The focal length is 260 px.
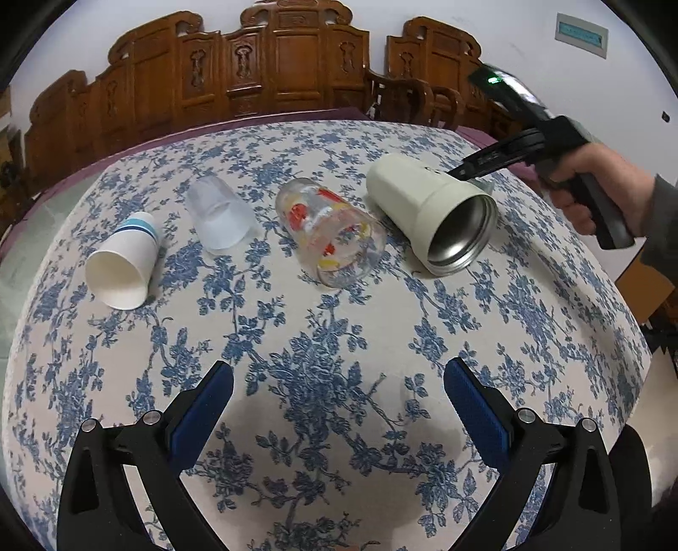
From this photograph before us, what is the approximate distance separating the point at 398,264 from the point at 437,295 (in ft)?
0.157

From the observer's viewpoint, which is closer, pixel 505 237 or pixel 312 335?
pixel 312 335

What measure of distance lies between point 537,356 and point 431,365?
0.120m

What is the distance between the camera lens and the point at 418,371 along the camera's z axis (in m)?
0.180

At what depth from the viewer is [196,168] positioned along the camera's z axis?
36.4 centimetres

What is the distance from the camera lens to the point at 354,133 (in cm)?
49.5

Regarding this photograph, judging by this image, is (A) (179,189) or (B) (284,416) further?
(A) (179,189)

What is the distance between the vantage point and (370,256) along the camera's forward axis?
248 mm

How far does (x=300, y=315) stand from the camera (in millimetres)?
204

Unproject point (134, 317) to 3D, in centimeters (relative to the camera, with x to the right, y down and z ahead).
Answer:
(-18.8, 2.7, 18.4)

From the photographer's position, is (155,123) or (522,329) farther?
(155,123)

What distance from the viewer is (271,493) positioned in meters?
0.118

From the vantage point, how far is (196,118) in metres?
0.880

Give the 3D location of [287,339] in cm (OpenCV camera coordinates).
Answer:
(-3.9, 3.9, 19.0)

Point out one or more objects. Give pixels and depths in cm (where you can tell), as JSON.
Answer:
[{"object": "printed glass", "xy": [331, 237]}, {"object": "frosted plastic cup", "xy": [220, 218], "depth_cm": 22.9}, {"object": "cream steel tumbler", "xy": [432, 212], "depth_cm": 19.2}, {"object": "white paper cup", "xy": [123, 263], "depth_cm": 16.0}, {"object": "blue-flowered tablecloth", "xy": [339, 382], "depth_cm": 17.2}]

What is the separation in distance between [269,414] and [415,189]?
215 millimetres

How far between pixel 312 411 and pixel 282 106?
125.0 cm

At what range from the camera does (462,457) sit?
0.454 feet
